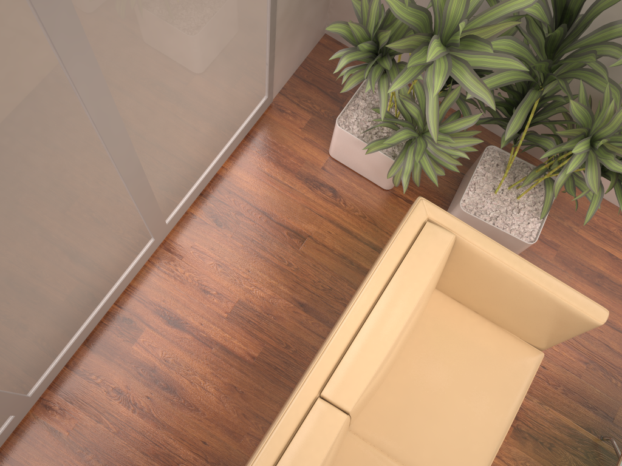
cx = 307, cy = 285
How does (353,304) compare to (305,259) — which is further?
(305,259)

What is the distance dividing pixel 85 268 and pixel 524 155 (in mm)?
2484

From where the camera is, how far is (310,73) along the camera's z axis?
3178 mm

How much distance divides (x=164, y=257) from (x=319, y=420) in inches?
54.3

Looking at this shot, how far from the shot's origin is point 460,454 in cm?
223

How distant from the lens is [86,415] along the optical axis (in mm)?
2542

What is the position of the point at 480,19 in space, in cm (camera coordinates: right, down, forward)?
(55, -85, 171)

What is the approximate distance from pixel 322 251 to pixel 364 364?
1.10 metres

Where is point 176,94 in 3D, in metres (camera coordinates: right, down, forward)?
(-0.50, -0.73, 2.07)

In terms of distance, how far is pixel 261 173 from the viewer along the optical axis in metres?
2.97

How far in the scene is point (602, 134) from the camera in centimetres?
174

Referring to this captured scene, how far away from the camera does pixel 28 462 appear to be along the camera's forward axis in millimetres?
2465

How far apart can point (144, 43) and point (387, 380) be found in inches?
62.2

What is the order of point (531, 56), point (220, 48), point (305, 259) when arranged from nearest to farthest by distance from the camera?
1. point (531, 56)
2. point (220, 48)
3. point (305, 259)

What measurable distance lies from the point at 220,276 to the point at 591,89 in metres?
2.04

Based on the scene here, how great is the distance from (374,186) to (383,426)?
1377 mm

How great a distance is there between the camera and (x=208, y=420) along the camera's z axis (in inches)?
102

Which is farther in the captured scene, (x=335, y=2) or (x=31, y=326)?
(x=335, y=2)

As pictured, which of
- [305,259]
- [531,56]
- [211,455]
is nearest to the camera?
[531,56]

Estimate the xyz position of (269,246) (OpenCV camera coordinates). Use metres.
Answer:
(-0.20, -0.20, 2.86)

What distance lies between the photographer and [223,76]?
234cm

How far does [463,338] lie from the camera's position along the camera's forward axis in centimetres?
238

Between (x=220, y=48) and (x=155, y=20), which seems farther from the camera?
(x=220, y=48)
